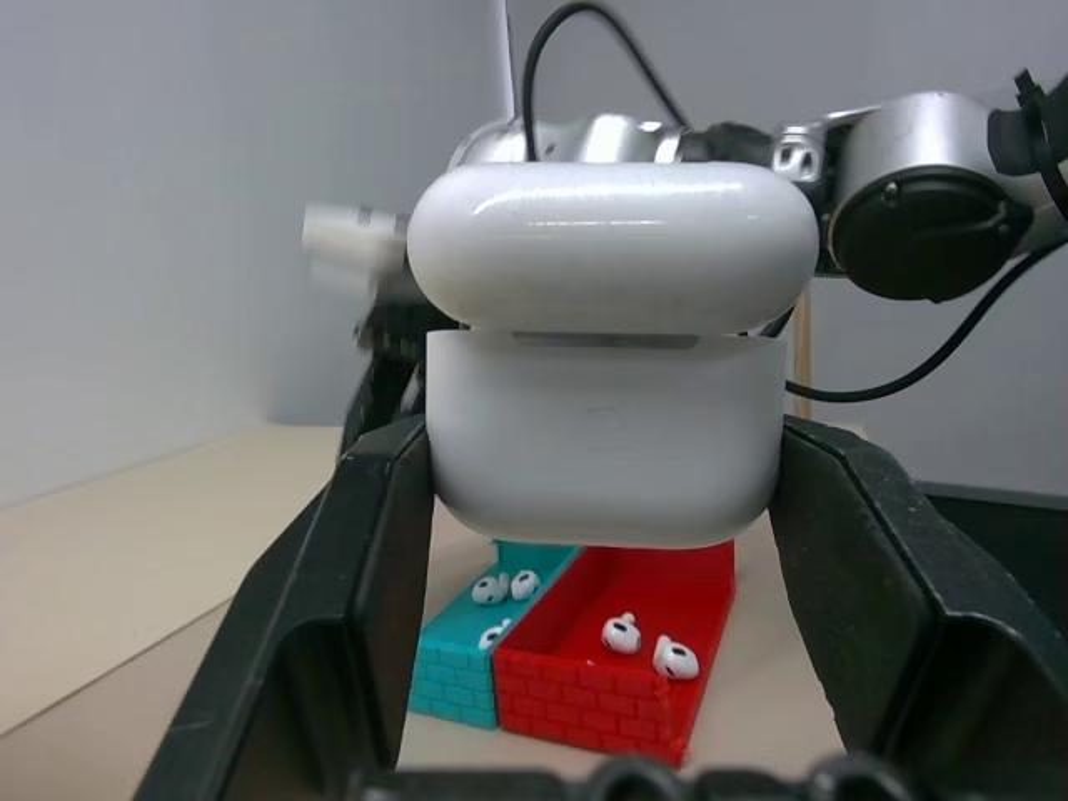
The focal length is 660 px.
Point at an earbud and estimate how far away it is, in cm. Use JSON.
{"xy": [673, 659], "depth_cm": 26.7}
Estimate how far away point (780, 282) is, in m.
0.077
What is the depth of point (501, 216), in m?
0.077
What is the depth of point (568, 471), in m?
0.090
